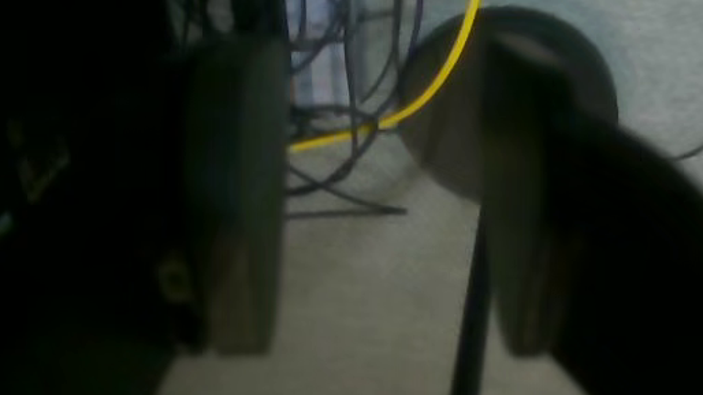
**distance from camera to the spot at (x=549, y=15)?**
roughly 60.7 cm

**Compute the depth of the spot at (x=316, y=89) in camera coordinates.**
roughly 65.7 cm

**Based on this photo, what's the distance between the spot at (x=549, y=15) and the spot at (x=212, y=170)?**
roughly 56.9 cm

